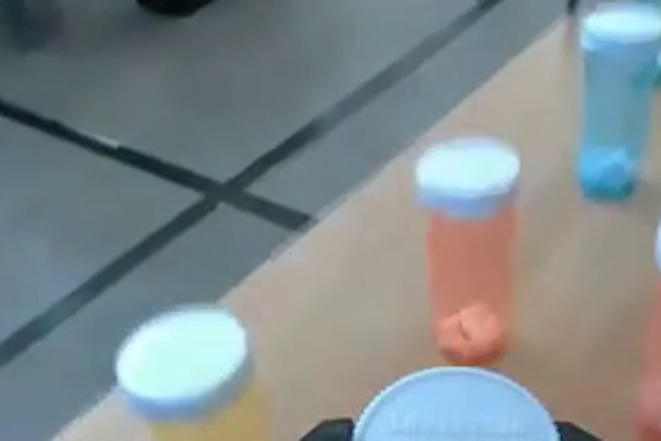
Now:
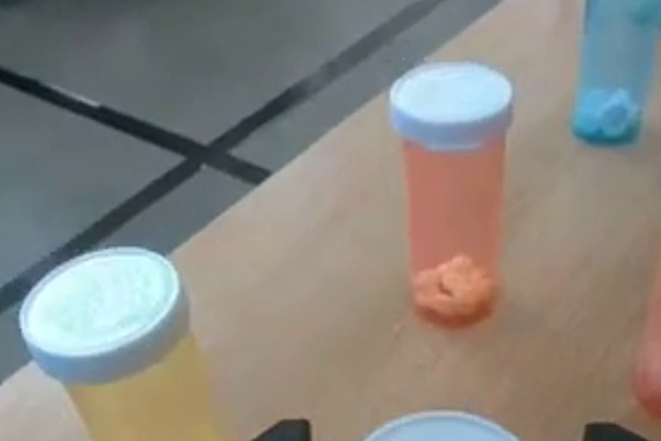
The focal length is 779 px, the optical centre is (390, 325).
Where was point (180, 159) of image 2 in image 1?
[198, 197]
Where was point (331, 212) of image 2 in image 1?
[360, 263]
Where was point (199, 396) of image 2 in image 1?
[258, 433]
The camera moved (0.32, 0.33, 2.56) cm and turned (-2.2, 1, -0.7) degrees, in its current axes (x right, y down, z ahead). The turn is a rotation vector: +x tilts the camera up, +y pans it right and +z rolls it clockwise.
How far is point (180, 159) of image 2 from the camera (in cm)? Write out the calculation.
Same point in image 1: (198, 197)
Lens distortion: small
With the camera's turn undone = (198, 197) rotated by (2.2, -1, 0.7) degrees = (184, 163)
Shift in x = 184 - 180 = 4 px, too small to triangulate
Depth ≈ 207.0 cm
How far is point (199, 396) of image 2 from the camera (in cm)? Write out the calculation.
Same point in image 1: (258, 433)
Lens distortion: small
With the camera's turn undone = (258, 433) rotated by (2.2, -1, 0.7) degrees = (243, 401)
Shift in x = 243 - 199 = 44 px
Pixels from centre = 243 - 390 = -147 px
Depth = (focal length * move right - pixels from centre * move ahead) / shift = (779 * 0.32 - (-147) * 2.56) / 44 = (249.28 - (-376.32)) / 44 = 625.6 / 44 = 14.2 cm
